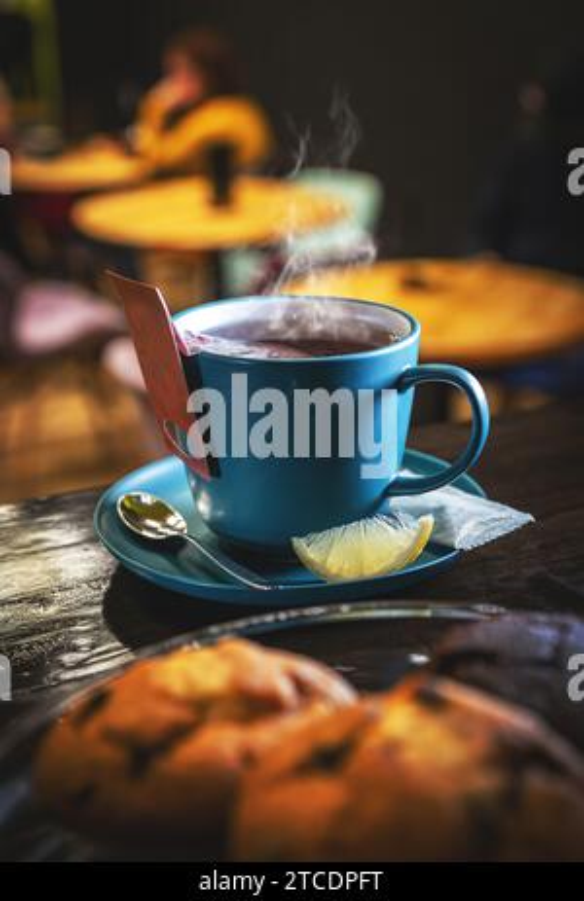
Relative to the camera, the silver teaspoon sits at a depth of 24.5 inches.
Along its longest axis, the tea bag tag measures 3.2 inches.
The range from the camera to the blue saucer is 22.5 inches.
The breadth of the blue tea cup is about 4.6 inches.
